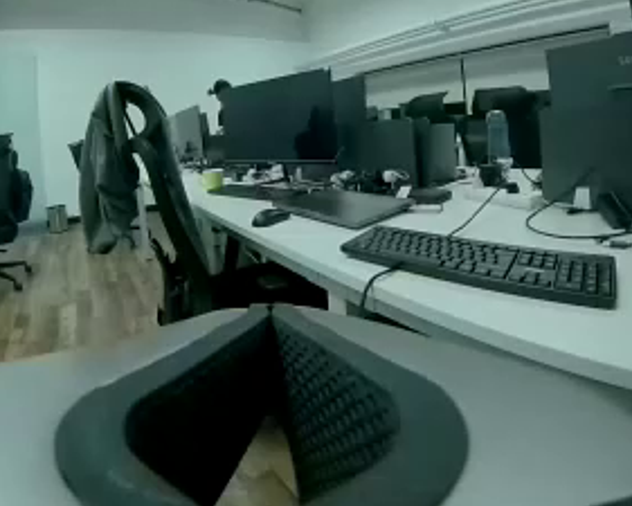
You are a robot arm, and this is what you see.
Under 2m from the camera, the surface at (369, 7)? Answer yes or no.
No.
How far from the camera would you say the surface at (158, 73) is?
Around 3.53m.
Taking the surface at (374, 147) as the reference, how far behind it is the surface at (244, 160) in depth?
Estimated 0.26m.
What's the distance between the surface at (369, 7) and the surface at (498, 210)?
4.10m or so.
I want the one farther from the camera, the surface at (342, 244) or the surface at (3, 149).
I think the surface at (3, 149).
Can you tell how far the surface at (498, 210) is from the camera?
Around 0.86m.
